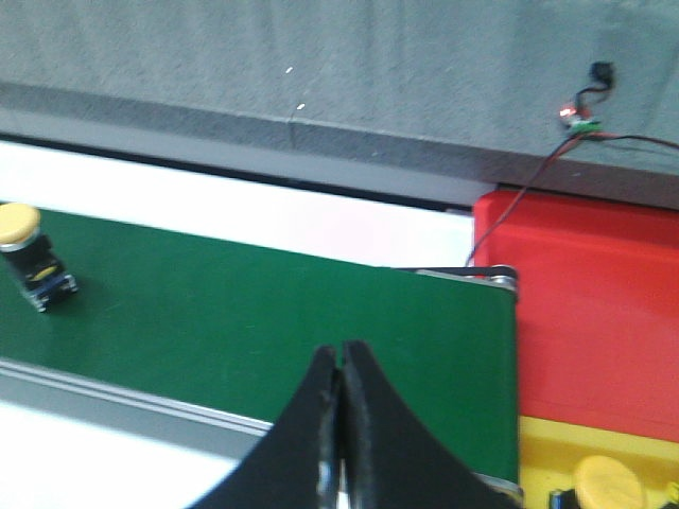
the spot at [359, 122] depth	0.533m
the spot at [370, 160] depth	0.546m
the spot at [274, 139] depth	0.557m
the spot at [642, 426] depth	0.396m
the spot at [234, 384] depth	0.344m
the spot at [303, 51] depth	0.652m
